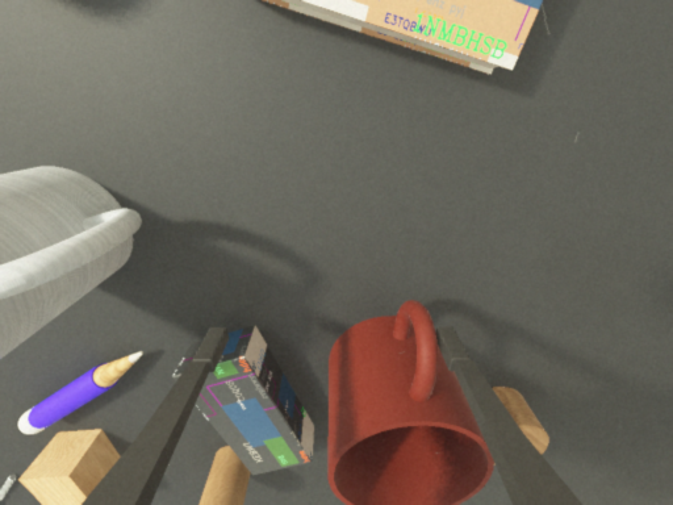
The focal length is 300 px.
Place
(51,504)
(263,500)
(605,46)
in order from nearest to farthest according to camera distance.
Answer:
(605,46), (51,504), (263,500)

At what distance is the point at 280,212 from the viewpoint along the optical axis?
0.173 m

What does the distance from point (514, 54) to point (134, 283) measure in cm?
23.8

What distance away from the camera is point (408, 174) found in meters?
0.165

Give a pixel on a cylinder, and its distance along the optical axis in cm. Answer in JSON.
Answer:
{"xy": [226, 480], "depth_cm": 24.2}

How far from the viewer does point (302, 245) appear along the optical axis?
182mm

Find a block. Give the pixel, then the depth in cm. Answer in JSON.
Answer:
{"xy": [70, 467], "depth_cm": 22.7}

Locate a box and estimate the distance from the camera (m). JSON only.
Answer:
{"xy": [254, 405], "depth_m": 0.199}

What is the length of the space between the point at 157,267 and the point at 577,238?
0.857ft

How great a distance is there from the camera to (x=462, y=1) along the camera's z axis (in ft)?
0.382

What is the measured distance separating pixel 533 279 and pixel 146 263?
0.247m

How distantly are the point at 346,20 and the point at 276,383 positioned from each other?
216mm

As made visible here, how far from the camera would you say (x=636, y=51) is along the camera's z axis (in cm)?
14.1

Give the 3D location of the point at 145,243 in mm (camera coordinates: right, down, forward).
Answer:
(-115, -5, 180)

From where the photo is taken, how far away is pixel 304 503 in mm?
310

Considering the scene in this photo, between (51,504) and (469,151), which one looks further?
(51,504)

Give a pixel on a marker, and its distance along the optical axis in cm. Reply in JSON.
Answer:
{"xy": [75, 395], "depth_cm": 21.0}

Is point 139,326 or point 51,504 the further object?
point 51,504

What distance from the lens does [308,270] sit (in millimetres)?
190

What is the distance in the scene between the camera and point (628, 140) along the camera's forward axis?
15.9 cm

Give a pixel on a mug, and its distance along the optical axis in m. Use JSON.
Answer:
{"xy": [391, 401], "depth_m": 0.148}

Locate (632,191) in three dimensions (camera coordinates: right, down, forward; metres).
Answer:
(0.170, -0.035, 0.171)
